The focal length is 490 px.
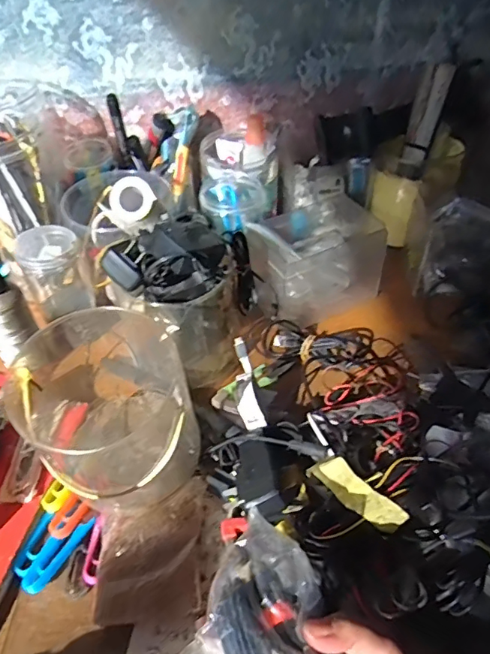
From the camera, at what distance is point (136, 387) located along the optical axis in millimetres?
504

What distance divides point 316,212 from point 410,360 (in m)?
0.250

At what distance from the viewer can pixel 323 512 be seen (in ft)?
1.138

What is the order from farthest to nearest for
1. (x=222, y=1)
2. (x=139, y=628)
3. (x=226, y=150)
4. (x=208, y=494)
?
(x=226, y=150) → (x=222, y=1) → (x=208, y=494) → (x=139, y=628)

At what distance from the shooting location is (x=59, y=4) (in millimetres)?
614

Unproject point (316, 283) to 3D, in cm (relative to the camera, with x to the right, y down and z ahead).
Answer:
(8.2, -4.6, 57.8)

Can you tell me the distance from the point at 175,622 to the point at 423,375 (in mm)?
335

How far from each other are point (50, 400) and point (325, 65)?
52.8cm

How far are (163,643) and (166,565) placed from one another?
0.054 m

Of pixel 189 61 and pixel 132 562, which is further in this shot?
pixel 189 61

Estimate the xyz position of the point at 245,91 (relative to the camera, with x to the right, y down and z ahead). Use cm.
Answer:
(0.0, -29.6, 68.1)

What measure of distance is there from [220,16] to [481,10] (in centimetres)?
30.9

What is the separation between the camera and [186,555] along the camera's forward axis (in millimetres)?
361

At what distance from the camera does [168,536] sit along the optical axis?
0.376 metres

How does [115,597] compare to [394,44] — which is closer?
[115,597]

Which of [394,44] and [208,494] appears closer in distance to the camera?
[208,494]

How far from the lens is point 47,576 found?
1.192 ft

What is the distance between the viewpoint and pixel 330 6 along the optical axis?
63.3cm

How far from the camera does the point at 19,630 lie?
0.336 meters

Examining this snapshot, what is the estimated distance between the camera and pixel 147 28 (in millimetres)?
633

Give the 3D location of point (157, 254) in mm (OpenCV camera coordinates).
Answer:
(-76, -60, 436)

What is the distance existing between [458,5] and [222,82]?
0.290 metres

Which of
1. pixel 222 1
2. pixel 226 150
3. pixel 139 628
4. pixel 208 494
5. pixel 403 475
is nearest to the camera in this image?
pixel 139 628
